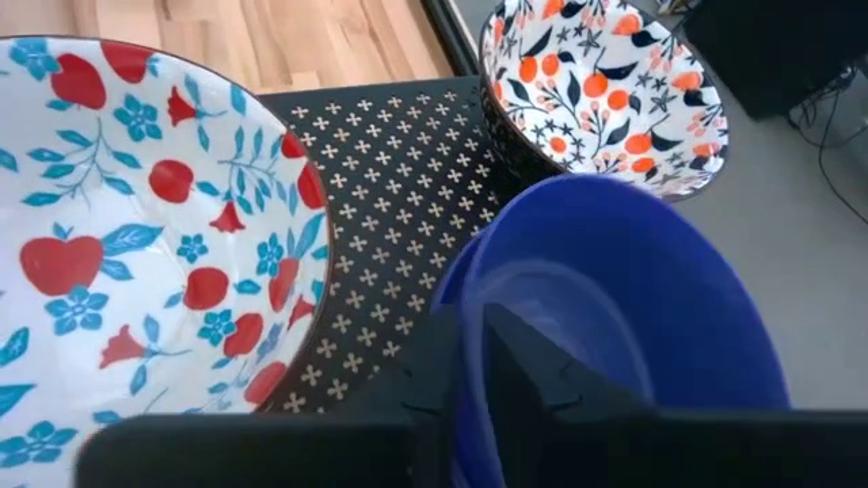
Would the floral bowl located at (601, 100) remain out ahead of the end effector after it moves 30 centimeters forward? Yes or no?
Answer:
no
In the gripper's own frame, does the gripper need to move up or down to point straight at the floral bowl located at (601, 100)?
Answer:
Move the gripper up.
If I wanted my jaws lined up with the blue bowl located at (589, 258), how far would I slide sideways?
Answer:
Approximately 0.046 meters to the right.
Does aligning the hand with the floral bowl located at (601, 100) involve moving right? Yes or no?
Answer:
yes
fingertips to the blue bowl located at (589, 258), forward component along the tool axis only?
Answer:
The blue bowl located at (589, 258): 0.049 meters.
